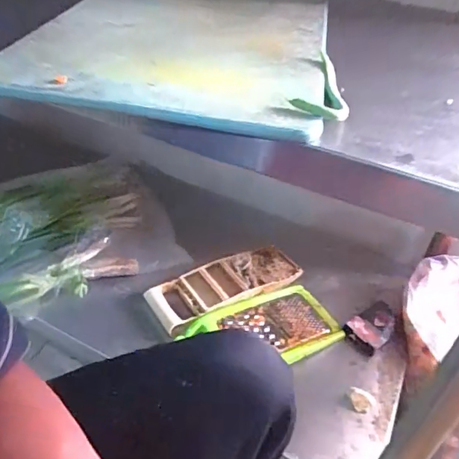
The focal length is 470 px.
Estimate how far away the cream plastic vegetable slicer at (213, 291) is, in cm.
82.2
